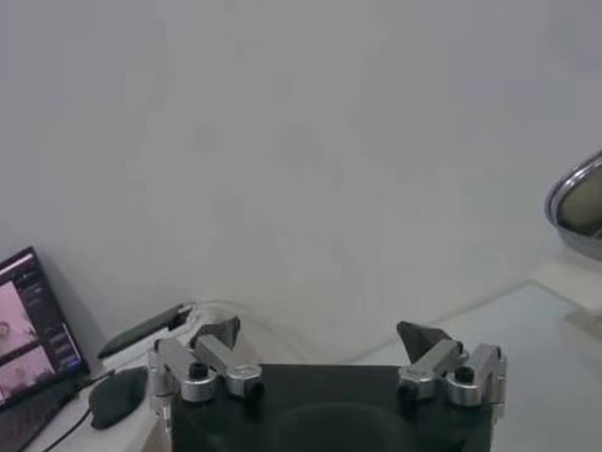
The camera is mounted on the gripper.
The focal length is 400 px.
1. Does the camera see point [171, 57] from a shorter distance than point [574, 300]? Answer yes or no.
No.
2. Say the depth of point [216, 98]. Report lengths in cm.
64.2
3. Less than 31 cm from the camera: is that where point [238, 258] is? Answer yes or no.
No.
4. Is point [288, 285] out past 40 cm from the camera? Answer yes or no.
Yes.
